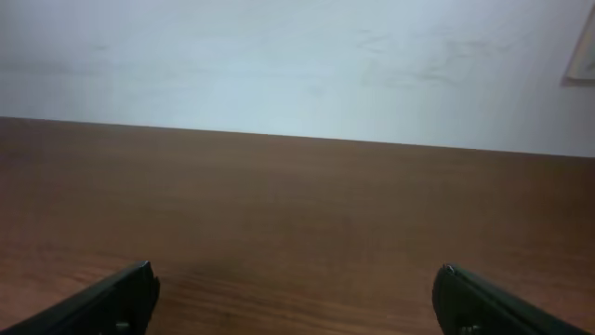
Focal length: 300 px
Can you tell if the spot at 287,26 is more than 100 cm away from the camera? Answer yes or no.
No
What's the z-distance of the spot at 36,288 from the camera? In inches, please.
11.8
